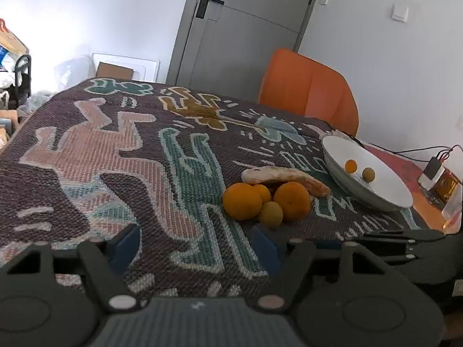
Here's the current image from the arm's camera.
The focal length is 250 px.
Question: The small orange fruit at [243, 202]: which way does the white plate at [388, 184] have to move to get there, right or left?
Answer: left

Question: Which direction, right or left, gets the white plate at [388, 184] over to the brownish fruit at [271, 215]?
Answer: left

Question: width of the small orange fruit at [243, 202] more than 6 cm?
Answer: no

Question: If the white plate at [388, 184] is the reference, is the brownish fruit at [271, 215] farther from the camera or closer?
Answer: closer

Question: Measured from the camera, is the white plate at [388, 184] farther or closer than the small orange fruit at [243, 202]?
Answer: farther

